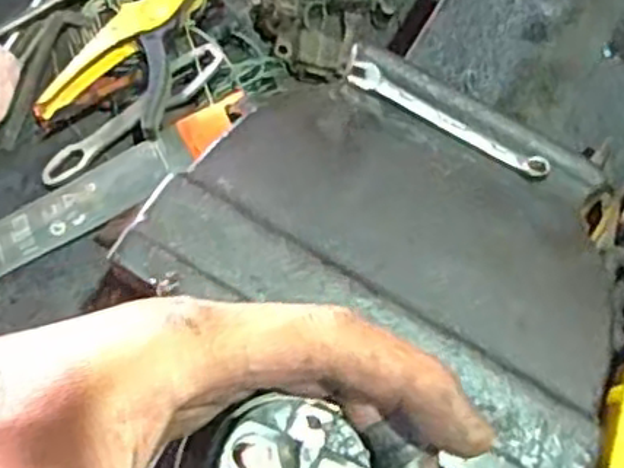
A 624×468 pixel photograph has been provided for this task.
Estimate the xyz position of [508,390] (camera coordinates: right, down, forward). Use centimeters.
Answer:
(7.5, 5.9, 34.4)

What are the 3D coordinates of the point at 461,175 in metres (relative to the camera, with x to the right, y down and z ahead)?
(0.070, -0.028, 0.413)

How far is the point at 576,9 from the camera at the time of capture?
1.745 feet

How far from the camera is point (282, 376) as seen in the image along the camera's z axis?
0.761 ft

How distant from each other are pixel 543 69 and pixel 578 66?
23 mm

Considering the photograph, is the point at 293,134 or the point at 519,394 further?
the point at 293,134

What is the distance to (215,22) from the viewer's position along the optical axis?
2.146 ft

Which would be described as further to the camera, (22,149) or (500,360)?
(22,149)

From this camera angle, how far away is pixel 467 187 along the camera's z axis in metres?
0.405

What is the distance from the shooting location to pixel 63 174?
1.997 ft

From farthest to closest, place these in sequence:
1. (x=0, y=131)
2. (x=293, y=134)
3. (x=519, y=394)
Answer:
(x=0, y=131)
(x=293, y=134)
(x=519, y=394)

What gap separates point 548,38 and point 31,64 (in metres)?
0.374

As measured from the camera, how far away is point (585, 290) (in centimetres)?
37.9

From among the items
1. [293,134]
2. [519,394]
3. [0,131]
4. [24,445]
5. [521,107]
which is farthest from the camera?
[0,131]

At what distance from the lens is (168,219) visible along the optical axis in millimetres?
353

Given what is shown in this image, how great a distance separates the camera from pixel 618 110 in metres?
0.673

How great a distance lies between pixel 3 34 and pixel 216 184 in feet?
1.167

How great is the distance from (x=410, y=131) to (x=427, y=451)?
0.692 ft

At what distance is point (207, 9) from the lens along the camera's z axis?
655 millimetres

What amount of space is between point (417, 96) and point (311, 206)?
12.6 centimetres

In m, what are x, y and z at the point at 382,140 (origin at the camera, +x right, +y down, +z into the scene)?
(0.033, -0.044, 0.409)

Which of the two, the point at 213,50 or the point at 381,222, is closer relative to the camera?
the point at 381,222

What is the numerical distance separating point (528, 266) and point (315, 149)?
104 millimetres
